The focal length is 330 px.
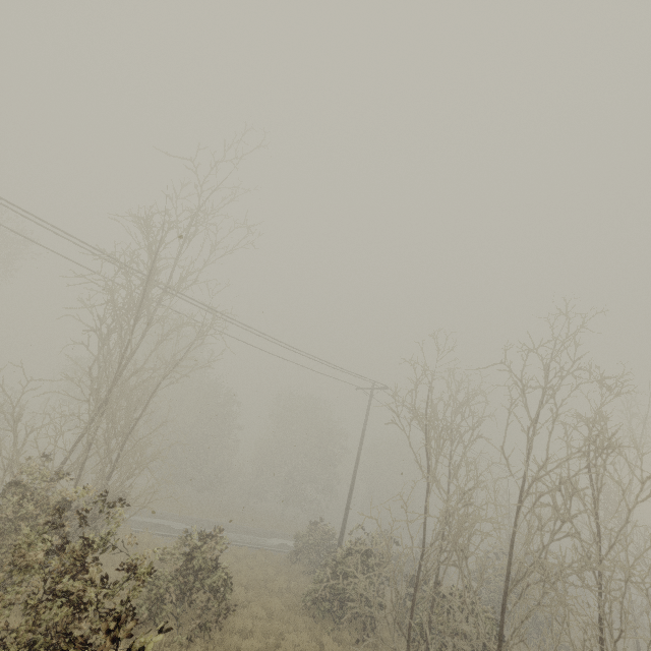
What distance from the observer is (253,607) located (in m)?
12.3

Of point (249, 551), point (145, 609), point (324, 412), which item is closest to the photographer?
point (145, 609)

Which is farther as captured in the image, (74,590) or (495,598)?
(495,598)

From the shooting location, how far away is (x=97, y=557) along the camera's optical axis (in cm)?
612

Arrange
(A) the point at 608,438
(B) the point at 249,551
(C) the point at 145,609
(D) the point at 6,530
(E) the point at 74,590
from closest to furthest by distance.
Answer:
1. (E) the point at 74,590
2. (A) the point at 608,438
3. (D) the point at 6,530
4. (C) the point at 145,609
5. (B) the point at 249,551

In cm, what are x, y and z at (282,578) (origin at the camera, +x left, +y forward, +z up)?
(228, 1716, -1332)

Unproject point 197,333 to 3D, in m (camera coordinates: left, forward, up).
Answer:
(5.62, 14.34, -0.34)

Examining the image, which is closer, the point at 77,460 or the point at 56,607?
the point at 56,607

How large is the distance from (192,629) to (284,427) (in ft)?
103

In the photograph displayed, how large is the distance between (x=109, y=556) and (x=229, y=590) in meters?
6.54

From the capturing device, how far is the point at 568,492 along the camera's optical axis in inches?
326

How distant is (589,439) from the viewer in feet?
26.6

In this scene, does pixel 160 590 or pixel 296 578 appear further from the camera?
pixel 296 578

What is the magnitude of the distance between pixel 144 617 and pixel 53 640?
244 inches

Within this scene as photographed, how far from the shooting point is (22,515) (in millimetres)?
8422

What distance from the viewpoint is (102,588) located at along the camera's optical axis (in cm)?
512

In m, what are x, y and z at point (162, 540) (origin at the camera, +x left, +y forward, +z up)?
(9.40, 18.73, -12.38)

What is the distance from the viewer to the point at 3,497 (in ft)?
29.3

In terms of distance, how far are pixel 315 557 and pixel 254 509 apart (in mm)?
25771

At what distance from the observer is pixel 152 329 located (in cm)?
3462
